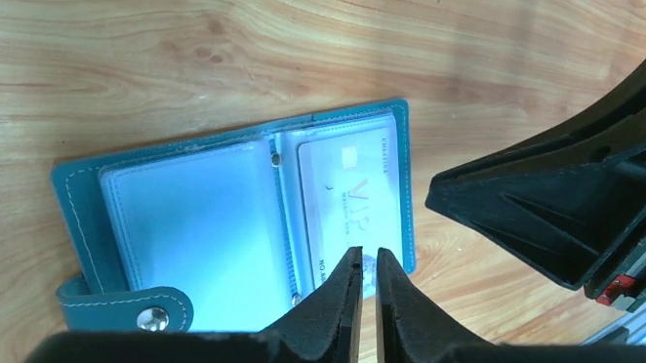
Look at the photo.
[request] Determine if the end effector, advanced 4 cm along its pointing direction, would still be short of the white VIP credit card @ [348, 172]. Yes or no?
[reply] yes
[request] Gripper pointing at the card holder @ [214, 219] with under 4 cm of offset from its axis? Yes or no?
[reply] no
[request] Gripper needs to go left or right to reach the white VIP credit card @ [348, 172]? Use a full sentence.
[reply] From the hand's current position, the white VIP credit card @ [348, 172] is to the left.
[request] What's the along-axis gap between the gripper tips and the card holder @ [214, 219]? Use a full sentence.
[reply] Projected onto the approach axis, the distance from the fingertips to the card holder @ [214, 219] comes to 2 cm.
